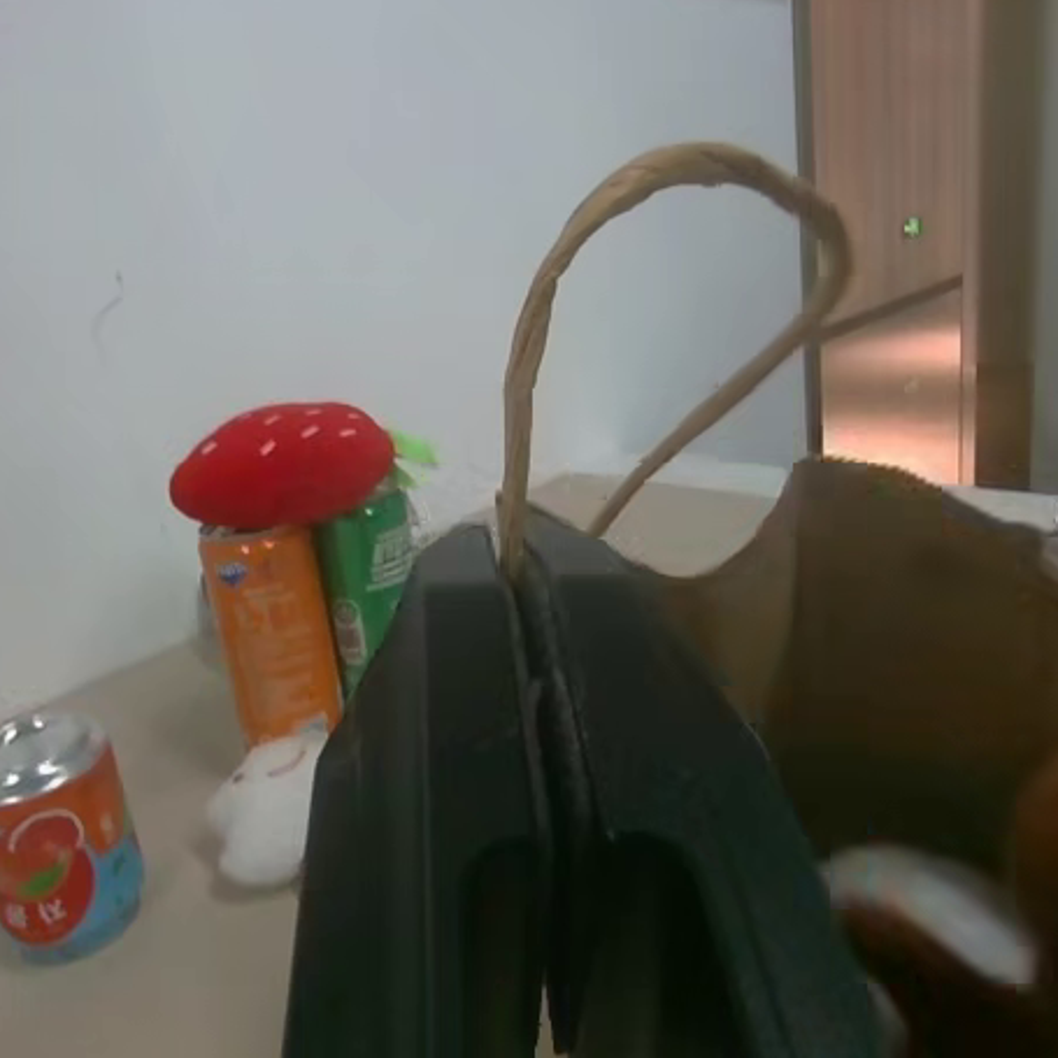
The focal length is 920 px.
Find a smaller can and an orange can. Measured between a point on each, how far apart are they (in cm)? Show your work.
Smaller can: pixel (47, 838), depth ≈ 38.0 cm
Orange can: pixel (275, 628), depth ≈ 47.1 cm
Difference across the image ≈ 11.1 cm
Depth difference = 47.1 - 38.0 = 9.1 cm
Straight-line distance = √(difference across the image² + depth difference²) = √(11.1² + 9.1²) = 14.4 cm
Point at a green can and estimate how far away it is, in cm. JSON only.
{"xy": [363, 582], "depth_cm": 49.5}
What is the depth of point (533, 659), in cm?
7.1
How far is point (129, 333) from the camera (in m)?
0.653
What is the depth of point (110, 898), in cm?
39.3
